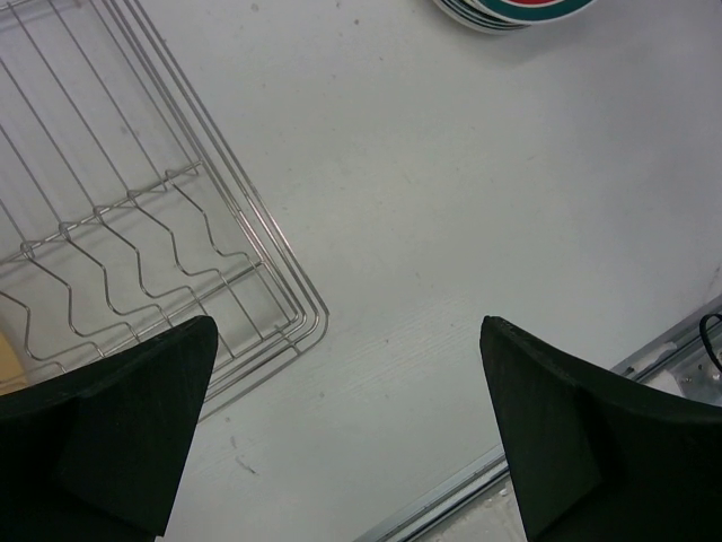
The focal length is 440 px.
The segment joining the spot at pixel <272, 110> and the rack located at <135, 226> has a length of 17.5 centimetres.
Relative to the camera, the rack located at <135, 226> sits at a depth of 40.7 centimetres.
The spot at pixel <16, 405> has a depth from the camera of 7.4 centimetres.
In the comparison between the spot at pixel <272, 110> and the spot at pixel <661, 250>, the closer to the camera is the spot at pixel <272, 110>.
